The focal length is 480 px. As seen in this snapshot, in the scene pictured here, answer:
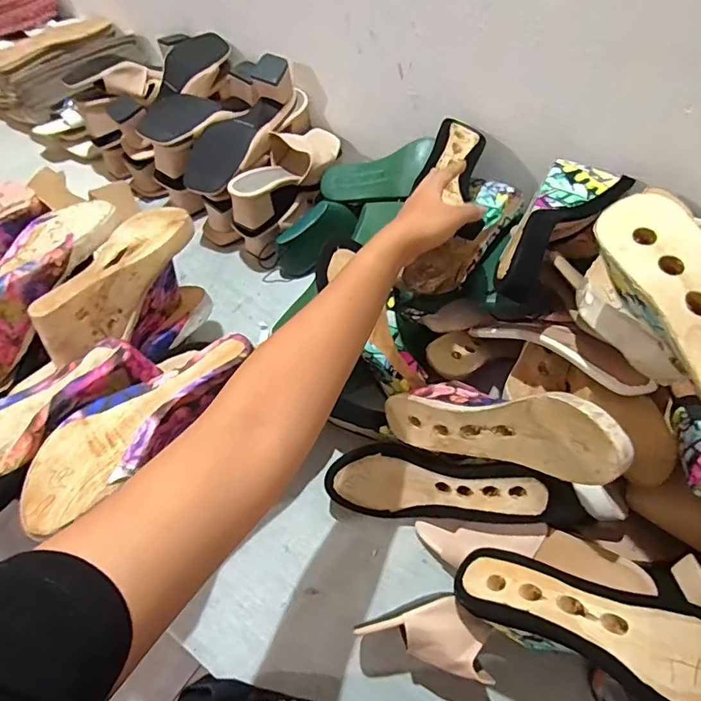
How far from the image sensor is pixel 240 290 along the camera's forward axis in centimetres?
76.8

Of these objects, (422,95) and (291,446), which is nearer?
(291,446)

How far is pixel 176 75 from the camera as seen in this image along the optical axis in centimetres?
81.5

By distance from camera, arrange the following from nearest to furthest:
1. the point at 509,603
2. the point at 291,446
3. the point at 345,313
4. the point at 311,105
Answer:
the point at 291,446, the point at 345,313, the point at 509,603, the point at 311,105

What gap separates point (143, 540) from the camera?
22.3 centimetres

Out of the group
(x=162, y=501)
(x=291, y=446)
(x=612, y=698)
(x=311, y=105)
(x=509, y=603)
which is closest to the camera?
(x=162, y=501)

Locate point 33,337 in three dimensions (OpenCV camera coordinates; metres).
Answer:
(-0.345, -0.014, 0.526)

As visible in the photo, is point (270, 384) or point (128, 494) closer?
point (128, 494)

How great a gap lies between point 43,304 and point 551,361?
1.843ft

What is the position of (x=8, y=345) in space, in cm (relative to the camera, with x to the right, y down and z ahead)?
(-36.7, -0.6, 51.8)

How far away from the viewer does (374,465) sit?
554 mm

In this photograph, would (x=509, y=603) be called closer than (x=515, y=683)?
Yes

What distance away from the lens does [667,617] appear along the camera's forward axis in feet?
1.215

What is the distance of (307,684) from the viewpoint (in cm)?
50.2

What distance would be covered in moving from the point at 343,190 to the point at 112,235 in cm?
35.6

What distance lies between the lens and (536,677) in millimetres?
493

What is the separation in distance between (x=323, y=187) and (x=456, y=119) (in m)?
0.230

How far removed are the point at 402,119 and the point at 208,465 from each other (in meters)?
0.628

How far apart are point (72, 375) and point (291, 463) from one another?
249mm

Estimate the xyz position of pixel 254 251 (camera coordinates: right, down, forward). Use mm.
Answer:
(-162, -166, 816)

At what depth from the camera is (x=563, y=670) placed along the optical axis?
0.490 meters

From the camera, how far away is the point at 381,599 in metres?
0.529

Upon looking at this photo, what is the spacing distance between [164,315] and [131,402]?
20.6cm
